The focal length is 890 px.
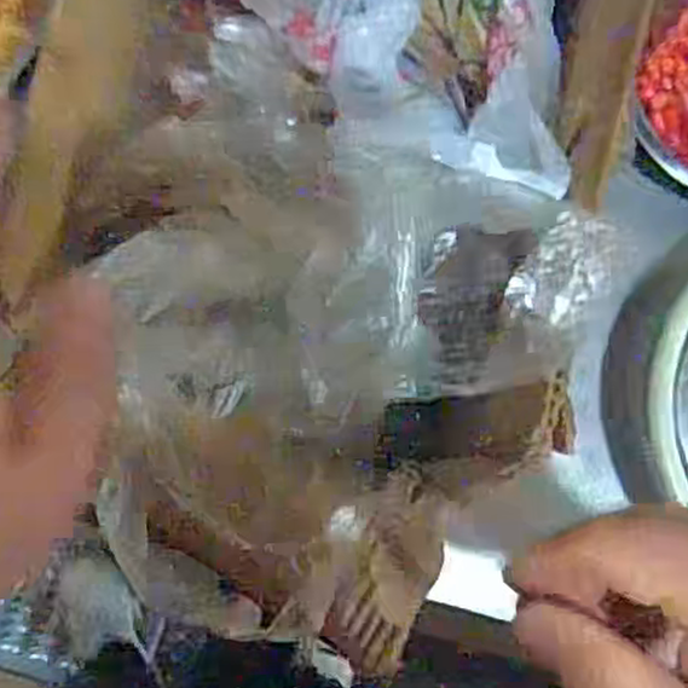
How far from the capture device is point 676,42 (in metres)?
0.631

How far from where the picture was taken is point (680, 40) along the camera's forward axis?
2.072 feet

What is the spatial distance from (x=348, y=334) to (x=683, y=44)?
392 mm

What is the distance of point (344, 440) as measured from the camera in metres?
0.365

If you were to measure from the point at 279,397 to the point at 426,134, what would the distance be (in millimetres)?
119

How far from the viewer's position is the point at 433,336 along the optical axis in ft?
1.244

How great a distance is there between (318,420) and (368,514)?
4.4 centimetres

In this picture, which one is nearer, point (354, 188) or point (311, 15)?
point (354, 188)

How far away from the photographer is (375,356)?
36.8cm

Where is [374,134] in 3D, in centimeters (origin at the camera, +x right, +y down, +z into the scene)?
(1.1, -8.2, 37.3)

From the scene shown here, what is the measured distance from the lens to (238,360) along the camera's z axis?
35.2cm

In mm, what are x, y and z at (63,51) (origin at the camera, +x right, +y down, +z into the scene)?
(-130, -132, 416)

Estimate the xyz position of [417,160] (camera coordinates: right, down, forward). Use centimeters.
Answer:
(2.7, -6.9, 36.2)

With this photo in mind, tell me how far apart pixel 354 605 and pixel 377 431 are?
0.072 m

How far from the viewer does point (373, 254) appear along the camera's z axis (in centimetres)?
36.6

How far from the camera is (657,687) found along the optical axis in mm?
238

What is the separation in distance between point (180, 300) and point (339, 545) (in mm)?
118

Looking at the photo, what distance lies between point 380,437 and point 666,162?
348mm

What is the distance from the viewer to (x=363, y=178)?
0.364 m
